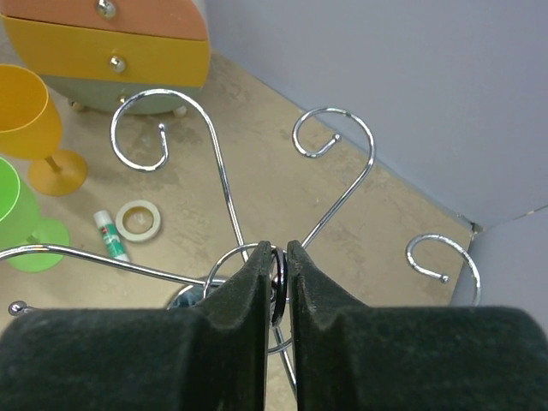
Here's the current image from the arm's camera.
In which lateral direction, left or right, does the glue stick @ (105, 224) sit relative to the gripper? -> Left!
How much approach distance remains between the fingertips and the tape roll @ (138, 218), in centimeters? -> Around 21.4 cm forward.
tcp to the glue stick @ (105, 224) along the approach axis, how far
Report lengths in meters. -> Approximately 0.189 m.
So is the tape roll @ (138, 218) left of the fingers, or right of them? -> Left, that's it.
